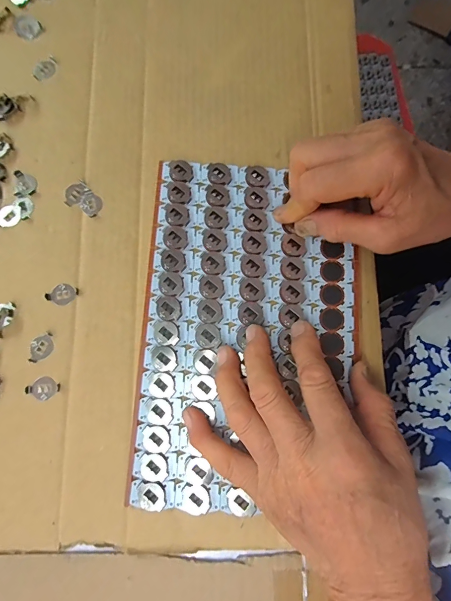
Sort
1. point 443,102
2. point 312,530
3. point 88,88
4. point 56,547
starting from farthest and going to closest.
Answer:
1. point 443,102
2. point 88,88
3. point 56,547
4. point 312,530

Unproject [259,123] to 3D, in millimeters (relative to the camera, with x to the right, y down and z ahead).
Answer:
(28, -145, 290)

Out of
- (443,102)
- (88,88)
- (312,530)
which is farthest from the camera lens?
(443,102)

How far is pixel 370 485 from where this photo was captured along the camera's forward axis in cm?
18.7

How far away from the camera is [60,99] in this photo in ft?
0.95

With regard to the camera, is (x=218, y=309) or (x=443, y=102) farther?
(x=443, y=102)

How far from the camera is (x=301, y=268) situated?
264 mm

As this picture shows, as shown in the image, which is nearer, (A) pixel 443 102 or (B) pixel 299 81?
(B) pixel 299 81

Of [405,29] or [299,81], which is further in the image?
[405,29]

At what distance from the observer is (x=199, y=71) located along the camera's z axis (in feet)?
0.98

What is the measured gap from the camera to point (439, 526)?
0.22 meters

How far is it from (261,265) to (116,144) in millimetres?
154

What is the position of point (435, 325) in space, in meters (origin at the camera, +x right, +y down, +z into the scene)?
(0.170, 0.020, 0.285)

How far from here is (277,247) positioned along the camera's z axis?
26.8cm

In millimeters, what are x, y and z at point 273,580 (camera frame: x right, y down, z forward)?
(32, 184, 231)

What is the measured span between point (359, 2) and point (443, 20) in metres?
0.32

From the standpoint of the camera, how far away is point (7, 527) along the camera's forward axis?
0.24 metres

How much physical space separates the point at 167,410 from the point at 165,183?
17.0cm

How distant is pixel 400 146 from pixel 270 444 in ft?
0.61

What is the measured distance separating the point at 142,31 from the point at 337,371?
325mm

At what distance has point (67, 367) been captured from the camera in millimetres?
255

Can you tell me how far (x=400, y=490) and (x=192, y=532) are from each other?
13.4 cm

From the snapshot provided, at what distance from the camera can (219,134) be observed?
0.29 metres
